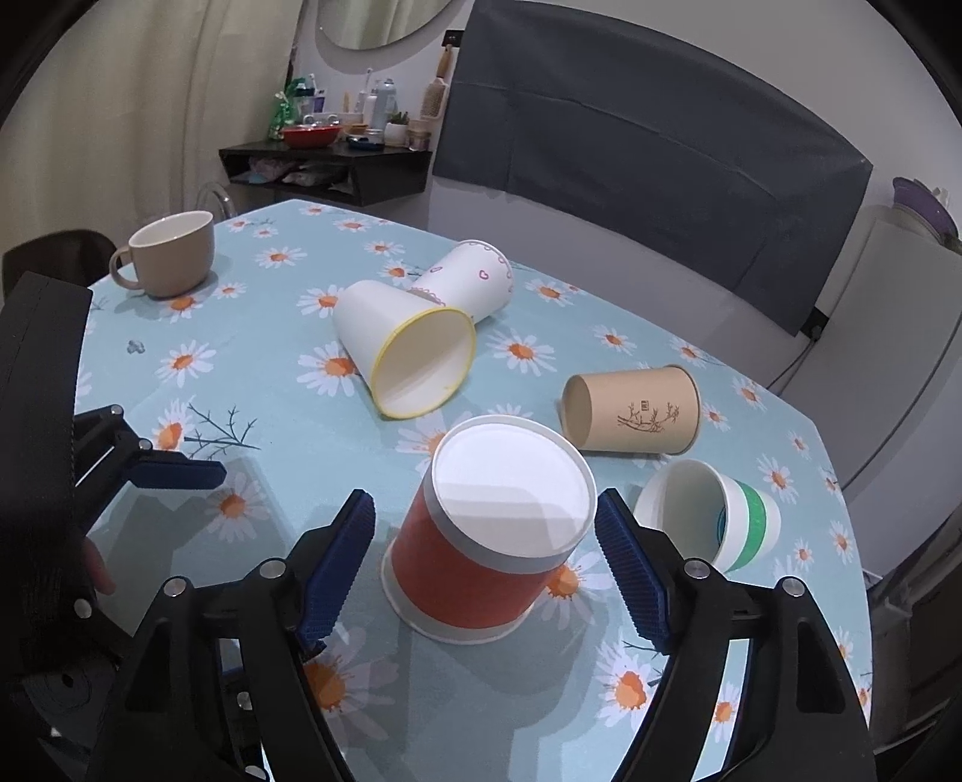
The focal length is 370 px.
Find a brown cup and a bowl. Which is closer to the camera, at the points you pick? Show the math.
Brown cup: pixel (636, 411), depth ≈ 22.2 cm
Bowl: pixel (299, 136), depth ≈ 71.7 cm
Compare the depths: 22.2 < 71.7
Closer: brown cup
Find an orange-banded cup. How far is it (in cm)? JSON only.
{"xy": [505, 500], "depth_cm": 10.5}
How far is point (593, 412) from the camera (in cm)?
22.0
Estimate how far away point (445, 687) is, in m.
0.127
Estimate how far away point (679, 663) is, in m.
0.044
